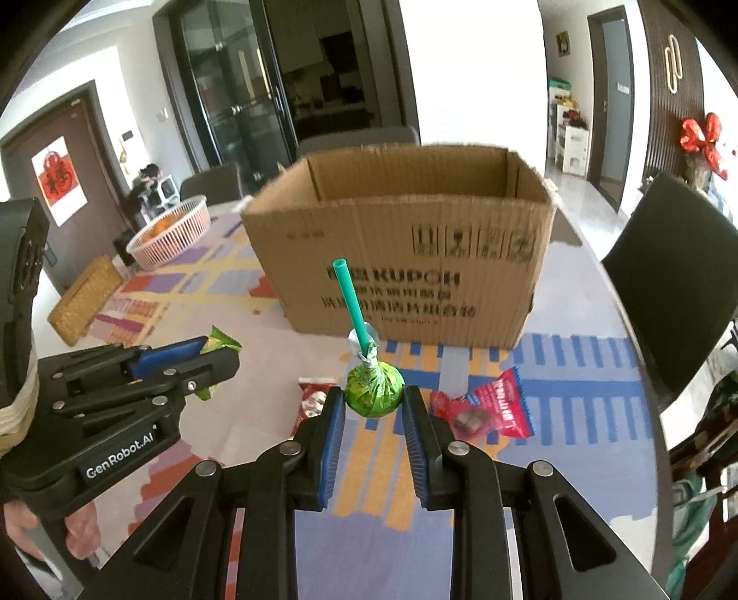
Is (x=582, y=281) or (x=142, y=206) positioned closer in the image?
(x=582, y=281)

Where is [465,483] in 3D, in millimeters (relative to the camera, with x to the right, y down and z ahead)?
(24, 44, 63)

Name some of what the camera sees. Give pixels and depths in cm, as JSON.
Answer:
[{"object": "red snack packet", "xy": [489, 409], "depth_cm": 18.5}, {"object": "green lollipop", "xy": [375, 393], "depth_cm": 11.2}]

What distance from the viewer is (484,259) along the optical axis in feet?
0.587

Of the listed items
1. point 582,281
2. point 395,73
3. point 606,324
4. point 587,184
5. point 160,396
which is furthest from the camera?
point 587,184

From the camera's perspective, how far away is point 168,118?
1.223 metres

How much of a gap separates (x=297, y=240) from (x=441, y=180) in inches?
6.91

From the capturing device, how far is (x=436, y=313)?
0.232m

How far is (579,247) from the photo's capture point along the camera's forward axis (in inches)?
13.42

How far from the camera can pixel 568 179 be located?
7.730ft

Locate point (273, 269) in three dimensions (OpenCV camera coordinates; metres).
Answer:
(-0.088, -0.042, 0.237)

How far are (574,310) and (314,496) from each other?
1.057 feet

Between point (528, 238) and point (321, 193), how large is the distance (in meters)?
0.253

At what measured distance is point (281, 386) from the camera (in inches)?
10.37

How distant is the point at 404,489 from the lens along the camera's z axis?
0.598 ft

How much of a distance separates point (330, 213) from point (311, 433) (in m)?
0.142

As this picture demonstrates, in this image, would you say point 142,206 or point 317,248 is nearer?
point 317,248

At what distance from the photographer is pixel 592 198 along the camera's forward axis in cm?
201.6
